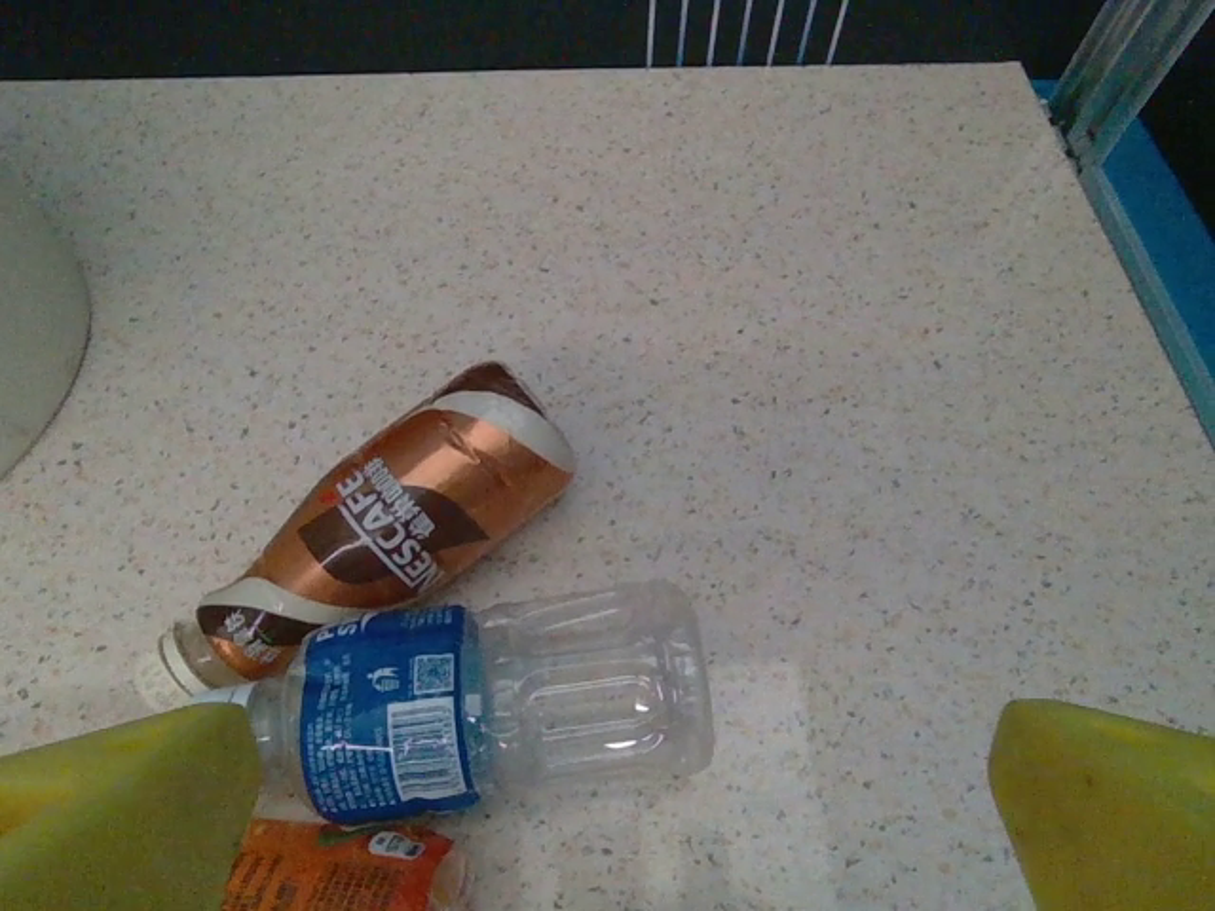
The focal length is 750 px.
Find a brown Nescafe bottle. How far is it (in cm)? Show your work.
Pixel: (411, 517)
Edges: (176, 686), (543, 411)
Size in the image = sqrt((543 - 176)^2 + (686 - 411)^2) = 459 px
True size ≈ 15.2 cm
Distance from the camera = focal length * true size / size in the image = 750 * 15.2 / 459 = 24.8 cm
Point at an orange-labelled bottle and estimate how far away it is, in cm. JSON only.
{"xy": [333, 870], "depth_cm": 19.6}
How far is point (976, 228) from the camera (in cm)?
38.9
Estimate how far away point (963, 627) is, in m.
0.286
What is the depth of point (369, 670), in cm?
21.6
